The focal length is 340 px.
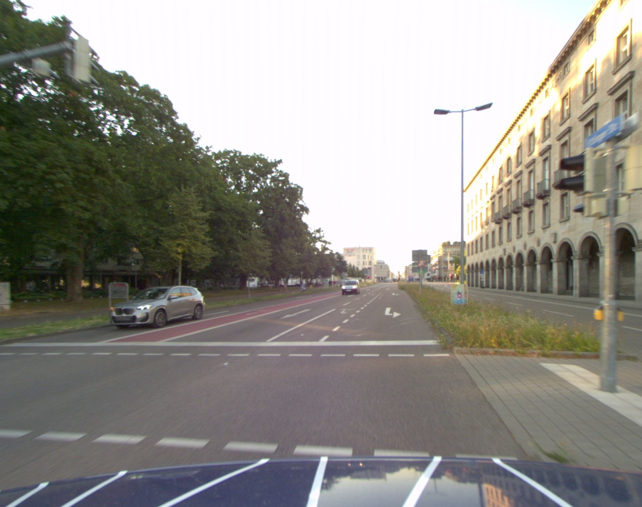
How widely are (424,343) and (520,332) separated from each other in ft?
6.88

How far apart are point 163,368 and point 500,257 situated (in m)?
49.1

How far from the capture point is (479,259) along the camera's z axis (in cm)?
5851

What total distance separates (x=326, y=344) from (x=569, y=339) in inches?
218

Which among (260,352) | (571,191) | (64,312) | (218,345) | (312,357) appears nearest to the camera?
(571,191)

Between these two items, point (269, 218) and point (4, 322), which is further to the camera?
point (269, 218)

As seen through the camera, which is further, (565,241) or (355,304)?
(565,241)

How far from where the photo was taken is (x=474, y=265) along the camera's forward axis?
64717 mm

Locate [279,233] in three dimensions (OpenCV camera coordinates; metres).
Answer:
(-5.51, -2.45, 46.31)

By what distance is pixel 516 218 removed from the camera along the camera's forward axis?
1599 inches

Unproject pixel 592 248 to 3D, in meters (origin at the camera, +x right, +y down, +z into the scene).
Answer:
(20.97, -0.26, 25.81)

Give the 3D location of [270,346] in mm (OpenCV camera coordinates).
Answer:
(-1330, 2497, 8747)

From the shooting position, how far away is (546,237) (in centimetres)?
3226

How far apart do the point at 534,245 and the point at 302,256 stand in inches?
1148

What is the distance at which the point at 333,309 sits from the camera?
19.1 m

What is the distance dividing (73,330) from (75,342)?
89.7 inches

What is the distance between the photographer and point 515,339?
6.76 m

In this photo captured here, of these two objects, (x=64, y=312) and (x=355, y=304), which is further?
(x=355, y=304)

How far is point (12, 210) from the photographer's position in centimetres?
1590

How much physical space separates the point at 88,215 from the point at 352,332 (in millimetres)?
13176

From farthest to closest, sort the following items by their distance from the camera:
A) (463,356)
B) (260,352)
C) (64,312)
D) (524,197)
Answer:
(524,197) → (64,312) → (260,352) → (463,356)

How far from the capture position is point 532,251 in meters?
36.2

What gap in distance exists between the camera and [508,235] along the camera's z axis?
43463 mm
